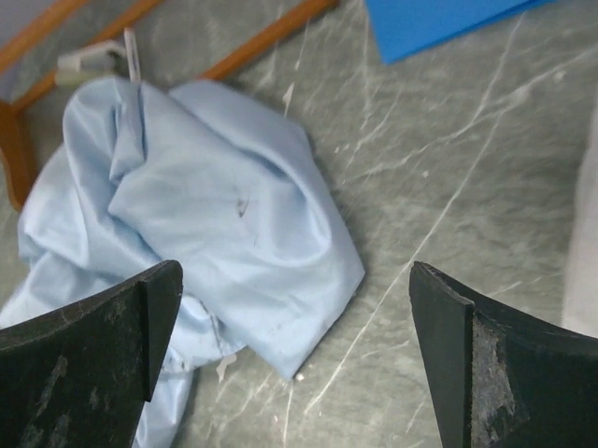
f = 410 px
(1) between the crumpled pillowcase at column 196, row 205 and the point at column 48, row 225 which is further from camera
Solution: point at column 48, row 225
(2) between the point at column 6, row 259 and the point at column 100, row 190 which is further from camera
Solution: point at column 6, row 259
(3) between the point at column 280, row 194 and the point at column 62, row 364 which is further from camera
Solution: point at column 280, row 194
(4) between the point at column 52, row 331 and the point at column 264, row 30 which is further from camera
Solution: point at column 264, row 30
